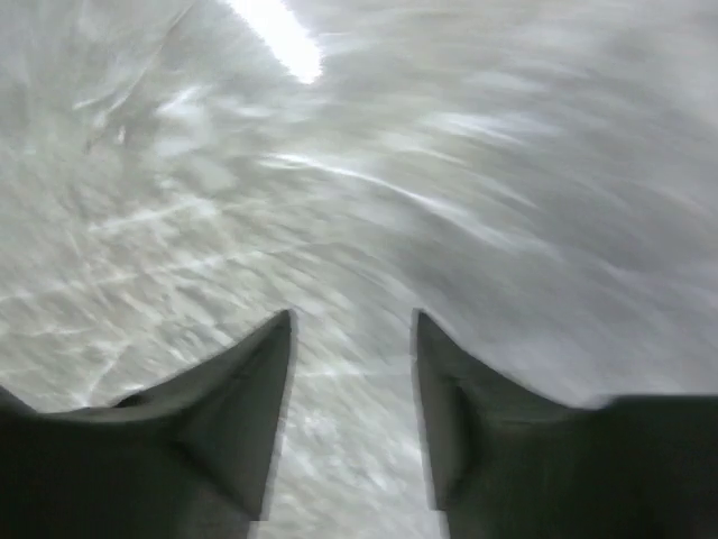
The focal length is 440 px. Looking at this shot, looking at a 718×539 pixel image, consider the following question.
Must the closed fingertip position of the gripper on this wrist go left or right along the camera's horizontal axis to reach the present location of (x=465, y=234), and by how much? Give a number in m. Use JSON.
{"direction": "right", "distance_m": 0.043}

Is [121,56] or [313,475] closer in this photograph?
[121,56]

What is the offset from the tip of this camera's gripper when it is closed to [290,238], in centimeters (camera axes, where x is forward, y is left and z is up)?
(4.4, 2.9, 3.1)

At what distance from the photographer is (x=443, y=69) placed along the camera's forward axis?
14.4 cm

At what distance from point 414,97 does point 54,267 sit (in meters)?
0.22

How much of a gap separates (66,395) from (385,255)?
0.27 meters

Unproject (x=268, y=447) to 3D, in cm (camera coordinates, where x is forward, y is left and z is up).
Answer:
(11.5, 2.6, -4.7)

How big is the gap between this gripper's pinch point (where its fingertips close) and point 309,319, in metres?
0.07

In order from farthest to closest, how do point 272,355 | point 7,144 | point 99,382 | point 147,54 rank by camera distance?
point 99,382, point 7,144, point 147,54, point 272,355

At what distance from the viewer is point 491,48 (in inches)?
5.44

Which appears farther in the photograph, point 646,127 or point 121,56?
point 121,56

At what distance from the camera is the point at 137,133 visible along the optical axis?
0.18 meters

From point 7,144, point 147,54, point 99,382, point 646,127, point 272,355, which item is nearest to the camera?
point 272,355

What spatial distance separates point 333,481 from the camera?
282 mm

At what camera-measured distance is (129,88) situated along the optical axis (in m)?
0.17

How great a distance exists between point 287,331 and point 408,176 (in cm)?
7.3

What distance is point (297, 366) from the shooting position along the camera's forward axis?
23.4 cm

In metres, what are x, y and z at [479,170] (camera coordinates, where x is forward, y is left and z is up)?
(0.159, -0.040, 0.035)

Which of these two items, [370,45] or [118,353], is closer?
[370,45]

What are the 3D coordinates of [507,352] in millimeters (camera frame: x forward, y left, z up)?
(198, -63, -38)

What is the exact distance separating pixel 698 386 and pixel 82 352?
33.3cm

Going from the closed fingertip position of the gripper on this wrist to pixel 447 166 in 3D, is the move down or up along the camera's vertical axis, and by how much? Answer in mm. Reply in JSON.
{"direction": "up", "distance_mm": 55}

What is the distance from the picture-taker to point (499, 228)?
0.17 m

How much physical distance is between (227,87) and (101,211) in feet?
0.32

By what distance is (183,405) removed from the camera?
0.236 feet

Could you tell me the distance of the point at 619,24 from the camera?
127mm

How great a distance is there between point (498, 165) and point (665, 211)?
0.06 m
